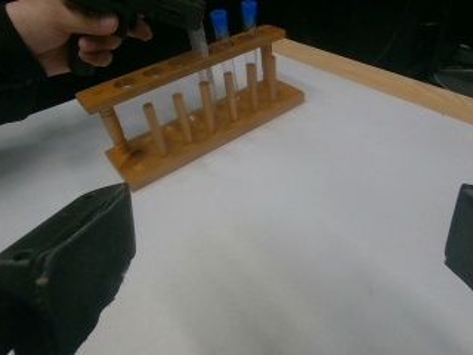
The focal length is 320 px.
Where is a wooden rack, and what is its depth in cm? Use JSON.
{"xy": [147, 156], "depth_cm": 33.6}
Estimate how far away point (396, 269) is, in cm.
23.4
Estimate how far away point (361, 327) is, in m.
0.206
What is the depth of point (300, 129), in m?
0.375
